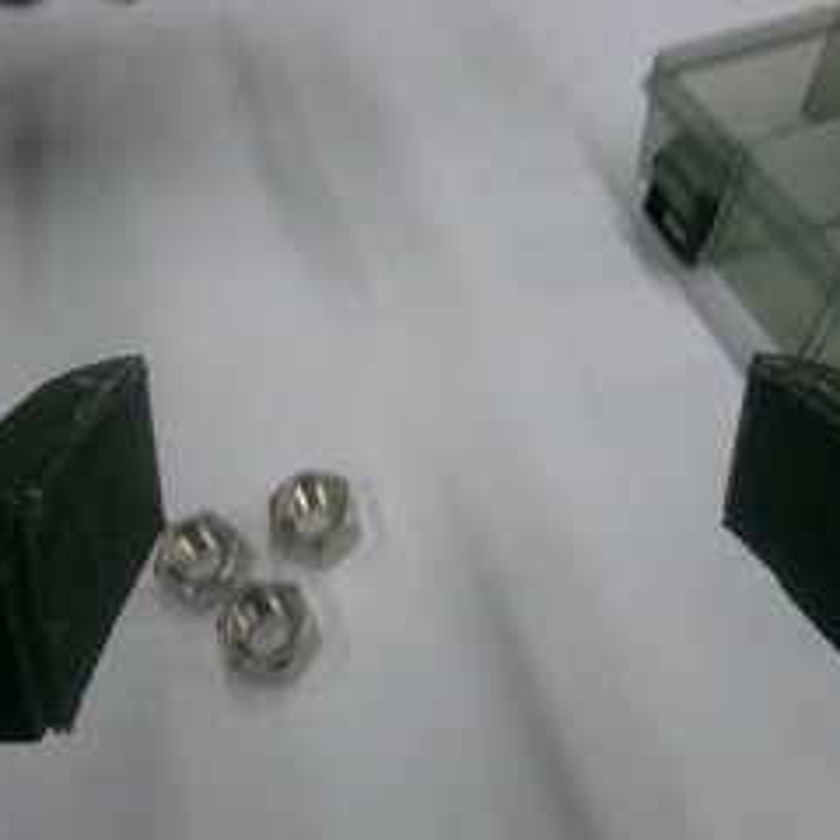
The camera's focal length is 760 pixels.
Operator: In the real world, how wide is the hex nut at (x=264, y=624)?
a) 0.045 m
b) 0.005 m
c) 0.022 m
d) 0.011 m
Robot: c)
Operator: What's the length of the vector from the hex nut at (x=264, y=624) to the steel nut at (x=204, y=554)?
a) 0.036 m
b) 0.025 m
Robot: b)
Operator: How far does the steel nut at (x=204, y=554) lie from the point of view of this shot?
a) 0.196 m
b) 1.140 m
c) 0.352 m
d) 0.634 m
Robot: a)
